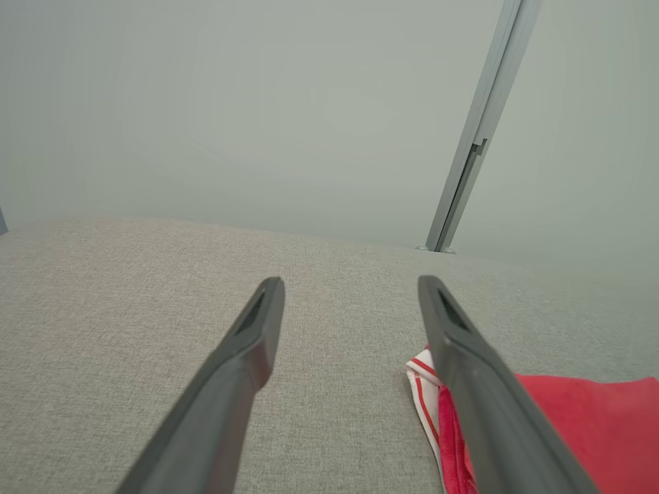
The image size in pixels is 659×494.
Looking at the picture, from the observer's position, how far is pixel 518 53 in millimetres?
599

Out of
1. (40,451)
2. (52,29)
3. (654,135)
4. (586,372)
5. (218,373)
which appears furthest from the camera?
(654,135)

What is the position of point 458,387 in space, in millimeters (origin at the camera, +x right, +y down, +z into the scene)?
(28, 31, 73)

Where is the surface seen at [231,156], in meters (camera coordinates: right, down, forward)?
(-0.193, -0.179, 0.687)

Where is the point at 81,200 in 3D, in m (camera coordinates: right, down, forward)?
(-0.512, -0.096, 0.731)

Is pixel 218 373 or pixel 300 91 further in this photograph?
pixel 300 91

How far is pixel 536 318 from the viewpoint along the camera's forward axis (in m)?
0.361

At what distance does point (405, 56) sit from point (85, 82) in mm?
574

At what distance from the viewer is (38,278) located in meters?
0.329

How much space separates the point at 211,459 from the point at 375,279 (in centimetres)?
33.7

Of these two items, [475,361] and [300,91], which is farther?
[300,91]

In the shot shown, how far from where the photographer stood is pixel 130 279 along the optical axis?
0.339 metres

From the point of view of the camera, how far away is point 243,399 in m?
0.073

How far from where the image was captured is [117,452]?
20.0cm

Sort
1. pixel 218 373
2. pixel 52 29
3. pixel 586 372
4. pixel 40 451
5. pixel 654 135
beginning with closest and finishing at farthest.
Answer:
pixel 218 373
pixel 40 451
pixel 586 372
pixel 52 29
pixel 654 135

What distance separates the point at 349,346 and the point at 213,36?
1.888 ft

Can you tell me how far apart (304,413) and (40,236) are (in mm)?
372

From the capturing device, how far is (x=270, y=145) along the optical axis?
676 mm

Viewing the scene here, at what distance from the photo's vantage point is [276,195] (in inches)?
28.65

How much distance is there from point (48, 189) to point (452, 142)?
828 millimetres

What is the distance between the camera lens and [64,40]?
0.581 m

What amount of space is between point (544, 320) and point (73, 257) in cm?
50.5

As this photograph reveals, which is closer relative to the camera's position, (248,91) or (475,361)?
(475,361)
